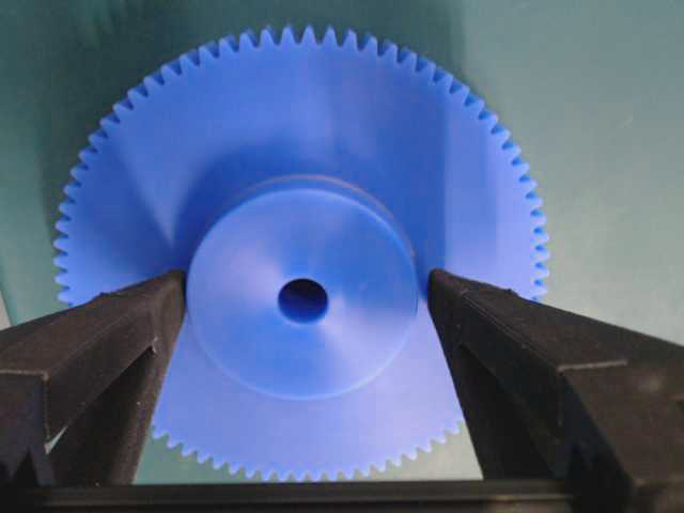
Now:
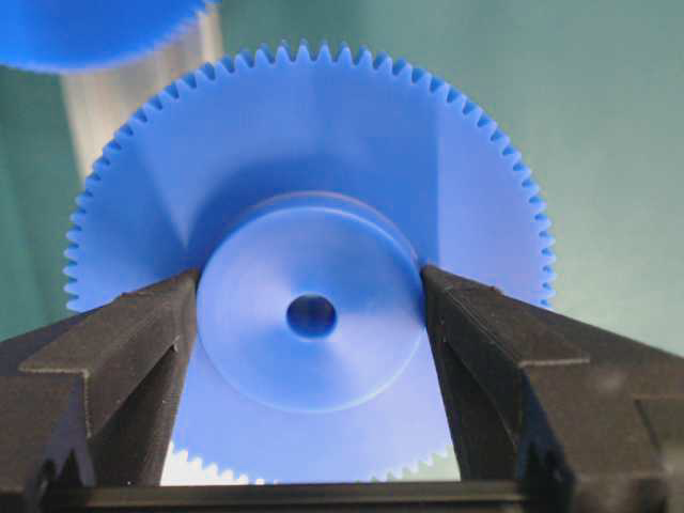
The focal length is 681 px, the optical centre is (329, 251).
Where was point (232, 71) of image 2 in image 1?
moved
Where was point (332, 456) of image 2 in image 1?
out of view
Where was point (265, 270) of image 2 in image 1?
moved
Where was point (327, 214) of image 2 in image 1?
moved
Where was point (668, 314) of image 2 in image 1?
out of view
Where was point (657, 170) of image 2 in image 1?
out of view
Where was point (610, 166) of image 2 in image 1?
[609, 223]
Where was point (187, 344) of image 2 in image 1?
moved
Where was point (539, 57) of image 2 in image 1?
[484, 44]
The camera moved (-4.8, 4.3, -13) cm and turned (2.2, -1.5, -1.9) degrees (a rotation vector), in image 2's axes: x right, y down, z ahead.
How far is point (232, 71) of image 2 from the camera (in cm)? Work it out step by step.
Match in image 1: it moved, so can't triangulate
Estimated depth: about 15.3 cm
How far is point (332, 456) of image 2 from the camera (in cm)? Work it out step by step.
Match in image 1: out of view, so can't triangulate
Estimated depth: about 18.1 cm
